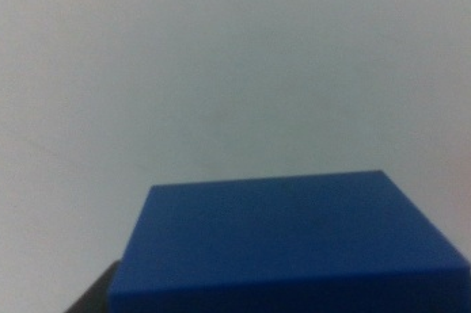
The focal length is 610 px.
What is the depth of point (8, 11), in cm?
27.7
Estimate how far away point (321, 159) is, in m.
0.292
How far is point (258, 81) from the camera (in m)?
0.287
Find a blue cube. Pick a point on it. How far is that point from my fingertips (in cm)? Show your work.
Where the fingertips would meet: at (284, 306), depth ≈ 11.9 cm
Blue cube: at (289, 283), depth ≈ 10.1 cm
Forward = object depth − fingertip depth = 10.1 − 11.9 = -1.8 cm
Right of the fingertips ≈ 0.0 cm
Down from the fingertips ≈ -0.8 cm
Distance = √(forward² + right² + down²) = √((-1.8)² + 0.0² + (-0.8)²) = 2.0 cm
